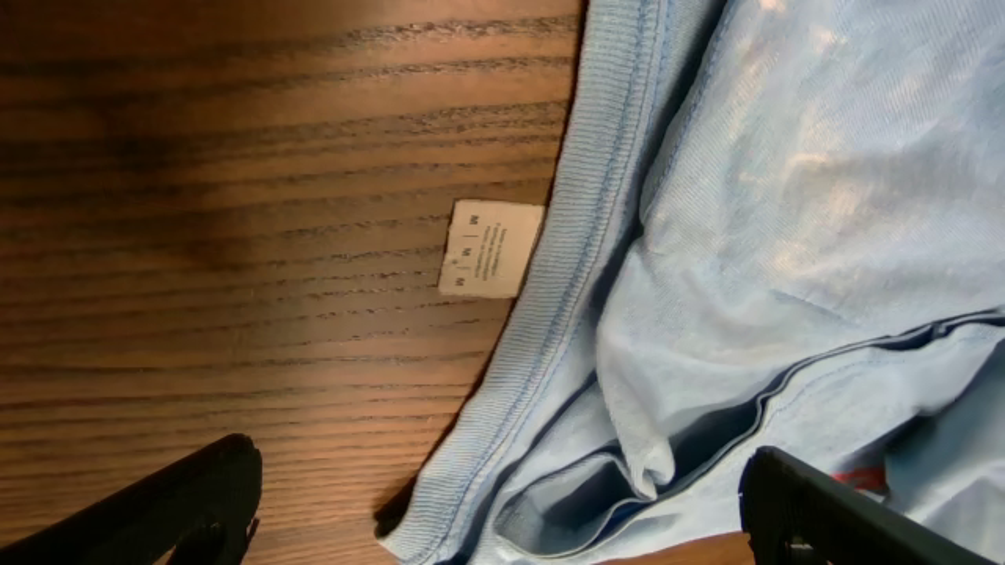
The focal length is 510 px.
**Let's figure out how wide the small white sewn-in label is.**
My estimate is 2.3cm.

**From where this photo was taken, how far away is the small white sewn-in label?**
Roughly 13.2cm from the viewpoint.

